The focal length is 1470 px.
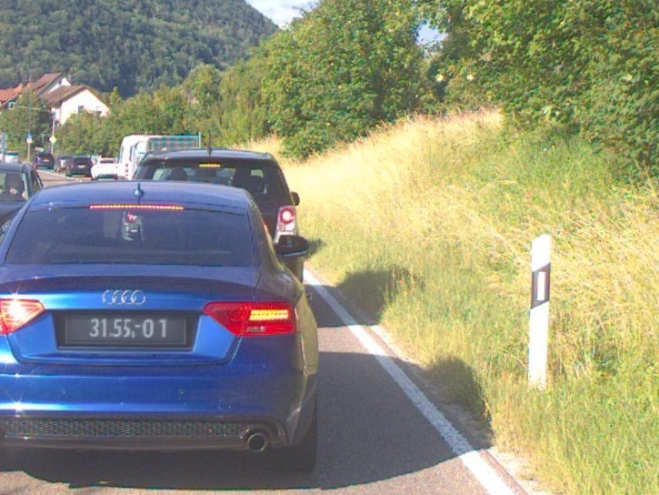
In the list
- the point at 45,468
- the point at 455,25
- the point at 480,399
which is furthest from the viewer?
the point at 455,25

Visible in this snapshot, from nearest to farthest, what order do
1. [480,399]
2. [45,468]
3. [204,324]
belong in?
[204,324], [45,468], [480,399]

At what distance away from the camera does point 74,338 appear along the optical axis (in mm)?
6474

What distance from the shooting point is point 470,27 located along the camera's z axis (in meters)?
24.9

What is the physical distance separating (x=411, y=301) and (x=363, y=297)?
238cm

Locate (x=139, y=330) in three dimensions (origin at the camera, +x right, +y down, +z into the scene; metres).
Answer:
(-0.84, 0.35, 6.47)

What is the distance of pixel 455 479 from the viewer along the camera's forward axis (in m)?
7.28

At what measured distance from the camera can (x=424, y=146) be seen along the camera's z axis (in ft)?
138

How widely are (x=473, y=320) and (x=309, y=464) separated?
228 inches

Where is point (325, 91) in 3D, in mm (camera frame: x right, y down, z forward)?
(-157, -5742, 56453)

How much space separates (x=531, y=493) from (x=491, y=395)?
2.37 metres

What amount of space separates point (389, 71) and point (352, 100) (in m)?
2.20

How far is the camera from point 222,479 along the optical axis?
6487 millimetres

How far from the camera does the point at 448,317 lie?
1325 cm

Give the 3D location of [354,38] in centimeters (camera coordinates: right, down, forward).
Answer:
(93, -763, 5607)

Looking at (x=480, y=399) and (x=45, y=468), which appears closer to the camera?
(x=45, y=468)

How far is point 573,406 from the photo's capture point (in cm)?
871

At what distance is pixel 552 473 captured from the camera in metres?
7.57

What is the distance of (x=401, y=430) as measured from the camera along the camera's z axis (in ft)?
28.2

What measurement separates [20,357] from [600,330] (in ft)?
17.6

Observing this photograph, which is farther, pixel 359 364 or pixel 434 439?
pixel 359 364

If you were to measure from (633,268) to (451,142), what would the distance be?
30.7 meters
